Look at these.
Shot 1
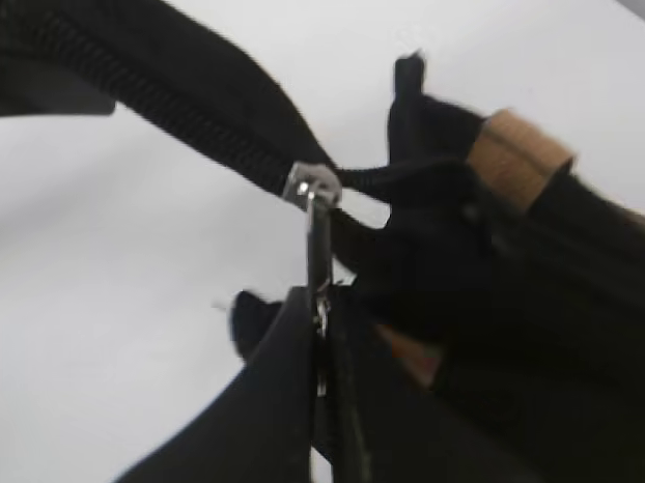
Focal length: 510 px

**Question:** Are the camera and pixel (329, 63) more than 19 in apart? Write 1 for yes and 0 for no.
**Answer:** 0

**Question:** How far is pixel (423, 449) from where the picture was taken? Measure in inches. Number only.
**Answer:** 2.5

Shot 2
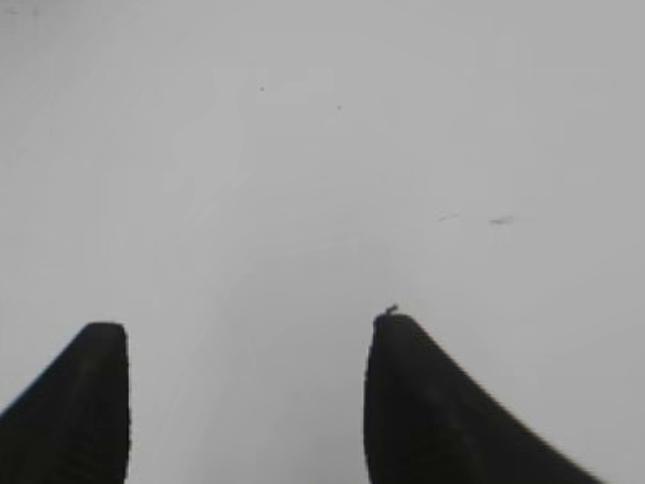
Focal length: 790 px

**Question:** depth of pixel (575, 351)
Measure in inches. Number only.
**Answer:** 11.7

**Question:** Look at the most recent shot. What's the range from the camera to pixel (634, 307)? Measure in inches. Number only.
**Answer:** 12.1

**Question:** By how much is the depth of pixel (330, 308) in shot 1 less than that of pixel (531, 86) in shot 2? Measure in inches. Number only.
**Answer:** 10.0

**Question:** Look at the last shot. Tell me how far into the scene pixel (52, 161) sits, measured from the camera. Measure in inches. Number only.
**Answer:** 12.7

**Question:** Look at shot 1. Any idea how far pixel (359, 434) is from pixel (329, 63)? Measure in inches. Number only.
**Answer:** 13.1

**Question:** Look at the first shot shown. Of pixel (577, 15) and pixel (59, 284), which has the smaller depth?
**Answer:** pixel (59, 284)

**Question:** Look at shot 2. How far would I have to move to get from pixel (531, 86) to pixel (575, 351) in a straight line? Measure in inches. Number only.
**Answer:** 4.9

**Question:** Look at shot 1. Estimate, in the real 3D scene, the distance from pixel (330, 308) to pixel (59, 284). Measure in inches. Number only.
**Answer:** 11.2

